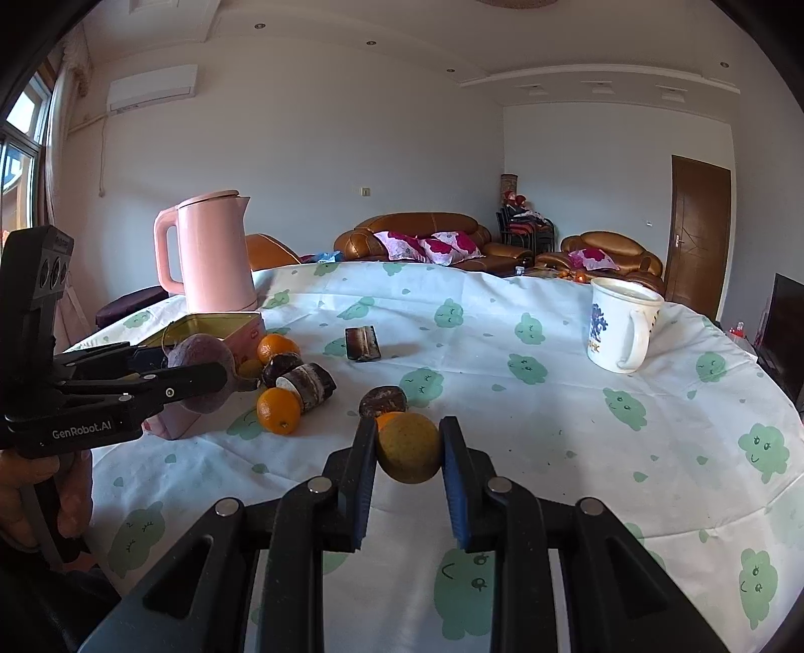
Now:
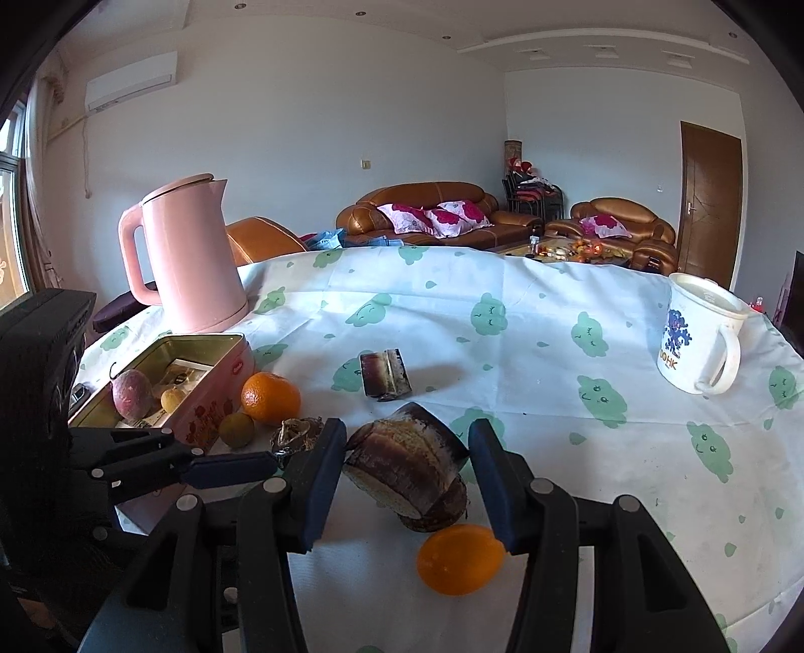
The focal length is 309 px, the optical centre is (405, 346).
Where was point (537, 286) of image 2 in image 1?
[490, 293]
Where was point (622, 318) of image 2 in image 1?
[560, 318]
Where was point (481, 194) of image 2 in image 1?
[475, 226]
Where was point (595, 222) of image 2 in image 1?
[583, 255]
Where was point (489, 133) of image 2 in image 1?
[485, 168]
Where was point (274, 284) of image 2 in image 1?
[280, 286]
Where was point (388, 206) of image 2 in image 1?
[384, 233]
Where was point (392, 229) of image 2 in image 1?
[386, 255]
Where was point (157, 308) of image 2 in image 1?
[178, 298]
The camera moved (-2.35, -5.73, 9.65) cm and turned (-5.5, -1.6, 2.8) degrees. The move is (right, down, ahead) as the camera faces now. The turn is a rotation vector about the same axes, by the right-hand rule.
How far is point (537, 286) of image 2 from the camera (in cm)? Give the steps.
Match in image 1: (490, 293)
Lens distortion: too large to triangulate
Depth by eye ≈ 34.5 cm
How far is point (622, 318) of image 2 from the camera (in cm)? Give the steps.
Match in image 1: (560, 318)
Lens distortion: too large to triangulate
Depth by eye ≈ 29.7 cm
